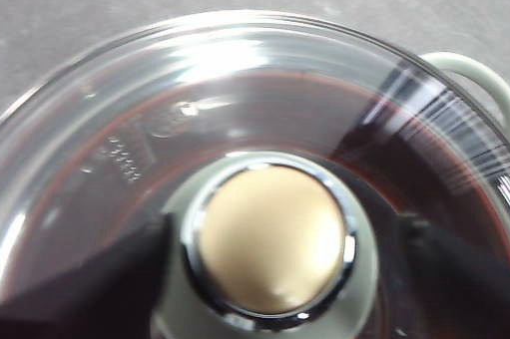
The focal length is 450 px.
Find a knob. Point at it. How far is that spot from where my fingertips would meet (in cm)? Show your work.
Where the fingertips would meet: pixel (286, 225), depth ≈ 13.3 cm
Knob: pixel (272, 238), depth ≈ 12.2 cm
Ahead = object depth - fingertip depth = 12.2 - 13.3 = -1.1 cm
Right of the fingertips ≈ -0.4 cm
Down from the fingertips ≈ 0.1 cm
Total distance = sqrt(ahead^2 + right^2 + down^2) = sqrt((-1.1)^2 + (-0.4)^2 + 0.1^2) = 1.2 cm
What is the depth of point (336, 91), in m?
0.222
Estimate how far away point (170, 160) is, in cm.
21.3
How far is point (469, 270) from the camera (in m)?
0.094
